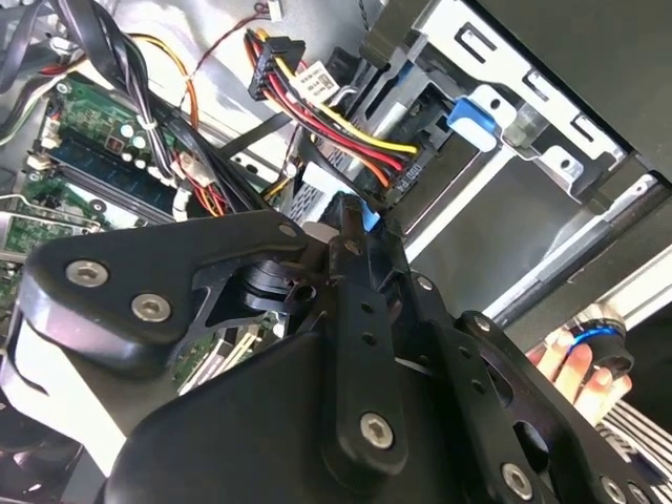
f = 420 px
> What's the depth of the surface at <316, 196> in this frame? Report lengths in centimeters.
18.3 cm.
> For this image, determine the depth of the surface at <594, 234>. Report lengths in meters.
0.150 m.
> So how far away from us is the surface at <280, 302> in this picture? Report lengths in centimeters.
11.4 cm.
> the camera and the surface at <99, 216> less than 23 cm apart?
Nope.
